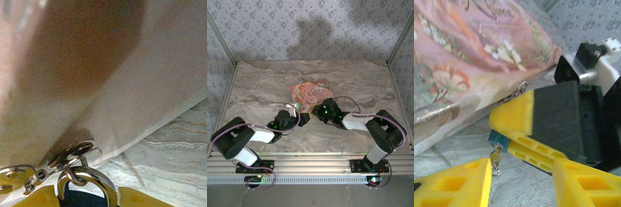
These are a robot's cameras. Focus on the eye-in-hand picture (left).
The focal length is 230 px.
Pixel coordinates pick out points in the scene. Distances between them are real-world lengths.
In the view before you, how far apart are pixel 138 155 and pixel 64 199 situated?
0.225ft

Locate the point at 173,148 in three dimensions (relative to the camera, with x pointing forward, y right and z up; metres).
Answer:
(0.121, 0.036, -0.024)

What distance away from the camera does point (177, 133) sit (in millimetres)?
118

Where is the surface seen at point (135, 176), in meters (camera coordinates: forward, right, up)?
(0.143, 0.020, -0.046)

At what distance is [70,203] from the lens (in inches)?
3.09

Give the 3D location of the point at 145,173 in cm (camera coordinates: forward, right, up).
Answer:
(13.7, 2.5, -4.2)

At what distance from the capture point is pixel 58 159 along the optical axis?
0.292 ft

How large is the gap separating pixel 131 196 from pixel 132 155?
62 mm

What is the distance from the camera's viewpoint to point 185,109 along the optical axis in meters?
0.104

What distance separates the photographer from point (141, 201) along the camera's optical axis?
3.08 inches

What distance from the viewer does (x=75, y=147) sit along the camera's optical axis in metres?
0.091

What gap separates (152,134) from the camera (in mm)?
129

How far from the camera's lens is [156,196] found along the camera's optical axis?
0.438 ft

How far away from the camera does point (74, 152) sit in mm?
91
